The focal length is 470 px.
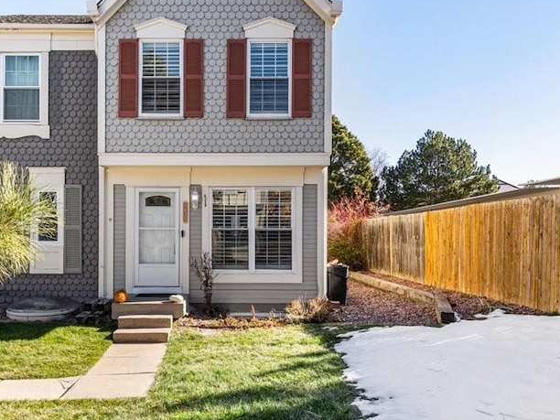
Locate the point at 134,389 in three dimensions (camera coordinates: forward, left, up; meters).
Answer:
(4.90, 1.59, -1.95)

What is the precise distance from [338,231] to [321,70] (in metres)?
10.4

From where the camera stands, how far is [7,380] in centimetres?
521

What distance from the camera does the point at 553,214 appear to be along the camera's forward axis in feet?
27.5

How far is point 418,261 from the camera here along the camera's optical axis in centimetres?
1438

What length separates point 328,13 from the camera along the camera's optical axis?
9.71 meters

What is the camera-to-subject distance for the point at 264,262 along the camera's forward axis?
389 inches

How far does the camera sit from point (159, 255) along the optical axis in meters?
9.68

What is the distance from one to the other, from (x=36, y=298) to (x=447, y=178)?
1021 inches

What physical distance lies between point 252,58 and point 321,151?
2.39 m

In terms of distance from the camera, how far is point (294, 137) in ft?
31.7

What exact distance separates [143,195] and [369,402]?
22.3 feet

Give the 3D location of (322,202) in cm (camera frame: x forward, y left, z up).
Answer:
(997, -85, 14)

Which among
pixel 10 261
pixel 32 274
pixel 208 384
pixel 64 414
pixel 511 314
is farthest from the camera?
pixel 32 274

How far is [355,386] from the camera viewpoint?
4.87m

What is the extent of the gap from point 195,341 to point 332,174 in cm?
2022

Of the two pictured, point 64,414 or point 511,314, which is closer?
point 64,414

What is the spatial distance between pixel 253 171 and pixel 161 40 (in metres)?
3.26

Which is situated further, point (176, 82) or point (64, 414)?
point (176, 82)

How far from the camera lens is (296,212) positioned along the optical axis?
993cm

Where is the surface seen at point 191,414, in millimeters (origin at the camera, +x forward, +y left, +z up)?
(4026, 783, -1802)

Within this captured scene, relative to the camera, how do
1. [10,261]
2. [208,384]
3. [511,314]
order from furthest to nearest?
[511,314] > [208,384] > [10,261]

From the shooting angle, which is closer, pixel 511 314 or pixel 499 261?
pixel 511 314
